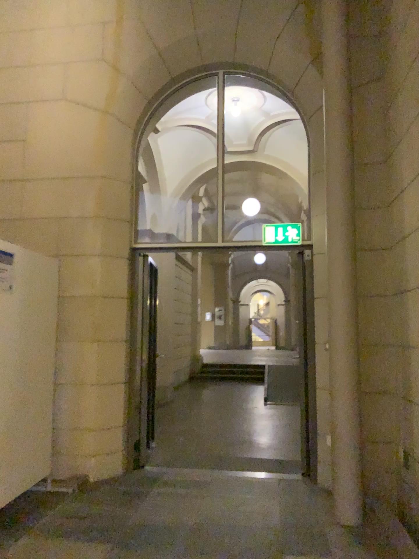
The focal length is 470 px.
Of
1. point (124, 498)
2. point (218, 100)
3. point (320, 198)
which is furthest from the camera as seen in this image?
point (218, 100)

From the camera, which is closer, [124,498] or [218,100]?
[124,498]

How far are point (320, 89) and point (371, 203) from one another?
41.5 inches

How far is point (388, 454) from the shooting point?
376cm

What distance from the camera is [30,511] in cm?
339

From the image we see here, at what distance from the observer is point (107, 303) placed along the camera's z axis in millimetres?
4387

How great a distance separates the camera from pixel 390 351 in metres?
3.83

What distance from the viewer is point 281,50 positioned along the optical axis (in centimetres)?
439

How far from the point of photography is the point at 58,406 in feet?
13.5

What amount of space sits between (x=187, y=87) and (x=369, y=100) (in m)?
1.79

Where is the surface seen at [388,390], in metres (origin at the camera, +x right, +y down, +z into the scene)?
(1.47, 0.96, 3.81)

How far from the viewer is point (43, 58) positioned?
468 cm

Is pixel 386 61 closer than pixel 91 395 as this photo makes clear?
Yes

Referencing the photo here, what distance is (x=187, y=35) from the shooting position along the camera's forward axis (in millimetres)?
4523

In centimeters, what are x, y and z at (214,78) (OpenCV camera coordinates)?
(5, -197, 471)

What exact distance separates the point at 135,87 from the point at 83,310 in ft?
7.33

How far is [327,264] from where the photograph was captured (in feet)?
11.6

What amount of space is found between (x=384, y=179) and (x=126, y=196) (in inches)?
93.0

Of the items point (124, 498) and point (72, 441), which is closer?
point (124, 498)

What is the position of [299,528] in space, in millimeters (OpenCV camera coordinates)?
(610, 1721, 3148)

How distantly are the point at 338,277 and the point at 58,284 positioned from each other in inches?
97.6

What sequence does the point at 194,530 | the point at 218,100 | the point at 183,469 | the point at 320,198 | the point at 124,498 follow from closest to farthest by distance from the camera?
the point at 194,530 < the point at 124,498 < the point at 320,198 < the point at 183,469 < the point at 218,100

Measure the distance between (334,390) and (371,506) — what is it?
993 mm
